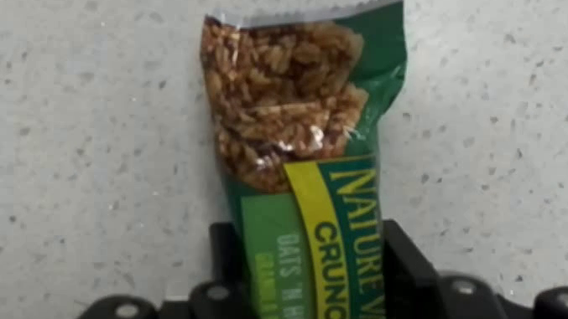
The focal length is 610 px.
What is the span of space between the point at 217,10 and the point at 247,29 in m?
0.033

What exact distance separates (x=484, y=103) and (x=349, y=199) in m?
0.067

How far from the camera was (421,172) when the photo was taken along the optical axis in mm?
193

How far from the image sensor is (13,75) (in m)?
0.169

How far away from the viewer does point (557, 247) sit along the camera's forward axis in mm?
203

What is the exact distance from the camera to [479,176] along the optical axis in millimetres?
196

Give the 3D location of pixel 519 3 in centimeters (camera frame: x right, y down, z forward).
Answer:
(6.6, -4.4, 18.9)

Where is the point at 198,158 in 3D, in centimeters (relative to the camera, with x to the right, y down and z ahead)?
(-2.6, 0.0, 18.1)

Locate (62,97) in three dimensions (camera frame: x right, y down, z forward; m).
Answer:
(-0.064, -0.018, 0.172)

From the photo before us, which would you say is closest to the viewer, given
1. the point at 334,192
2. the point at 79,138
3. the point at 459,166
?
the point at 334,192

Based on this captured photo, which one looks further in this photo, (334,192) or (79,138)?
(79,138)

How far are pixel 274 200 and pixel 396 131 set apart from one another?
0.058 meters

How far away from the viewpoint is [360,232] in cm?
14.9

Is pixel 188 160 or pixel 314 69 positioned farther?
pixel 188 160

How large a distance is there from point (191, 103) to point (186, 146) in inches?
0.51

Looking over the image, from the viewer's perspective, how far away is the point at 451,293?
12.6cm

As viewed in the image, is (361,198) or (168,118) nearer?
(361,198)

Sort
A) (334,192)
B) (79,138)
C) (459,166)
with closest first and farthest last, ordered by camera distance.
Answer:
1. (334,192)
2. (79,138)
3. (459,166)

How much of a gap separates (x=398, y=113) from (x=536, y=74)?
0.041 m

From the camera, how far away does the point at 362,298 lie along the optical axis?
0.492ft

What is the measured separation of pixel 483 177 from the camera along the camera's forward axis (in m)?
0.196

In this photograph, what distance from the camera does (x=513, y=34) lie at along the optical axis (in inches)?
7.50

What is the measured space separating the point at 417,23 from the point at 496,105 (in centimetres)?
3.4
